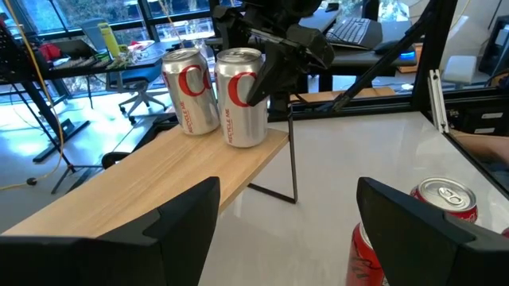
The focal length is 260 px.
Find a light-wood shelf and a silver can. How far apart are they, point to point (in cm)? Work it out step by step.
Light-wood shelf: at (143, 183), depth ~ 32.7 cm
Silver can: at (241, 97), depth ~ 30.9 cm
Gap across the image ~ 16.4 cm
Depth gap = 32.7 - 30.9 = 1.8 cm
Total distance = sqrt(gap across the image**2 + depth gap**2) = sqrt(16.4**2 + 1.8**2) = 16.5 cm
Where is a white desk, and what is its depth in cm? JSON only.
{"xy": [359, 151], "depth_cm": 56.8}
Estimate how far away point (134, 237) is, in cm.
6.0
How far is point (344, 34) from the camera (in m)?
1.023
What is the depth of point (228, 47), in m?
0.341
